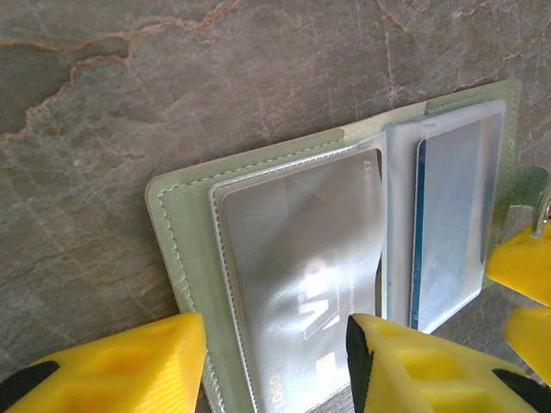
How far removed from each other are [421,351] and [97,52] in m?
0.091

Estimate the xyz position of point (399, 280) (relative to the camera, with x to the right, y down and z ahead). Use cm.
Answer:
(4.9, 2.8, 12.8)

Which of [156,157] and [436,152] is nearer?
[156,157]

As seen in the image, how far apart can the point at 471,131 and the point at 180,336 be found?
0.131 m

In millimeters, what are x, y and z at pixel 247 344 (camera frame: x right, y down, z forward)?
(-7, 41, 102)

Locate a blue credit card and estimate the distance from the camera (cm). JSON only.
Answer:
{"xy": [448, 224], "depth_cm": 13.6}

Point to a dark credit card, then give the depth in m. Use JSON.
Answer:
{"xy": [301, 258], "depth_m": 0.101}

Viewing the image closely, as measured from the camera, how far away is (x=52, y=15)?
0.210 feet

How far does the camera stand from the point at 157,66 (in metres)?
0.075

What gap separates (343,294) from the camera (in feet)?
0.376

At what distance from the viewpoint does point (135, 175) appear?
0.079 m

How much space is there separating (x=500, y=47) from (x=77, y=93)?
157mm

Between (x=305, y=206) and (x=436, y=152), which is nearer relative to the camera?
(x=305, y=206)

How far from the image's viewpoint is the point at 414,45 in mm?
114

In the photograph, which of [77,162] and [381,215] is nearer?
[77,162]

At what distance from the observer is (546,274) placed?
0.146 meters

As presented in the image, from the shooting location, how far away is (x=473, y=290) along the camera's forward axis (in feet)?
0.540

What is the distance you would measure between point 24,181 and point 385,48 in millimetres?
105

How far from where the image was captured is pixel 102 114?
0.072 metres
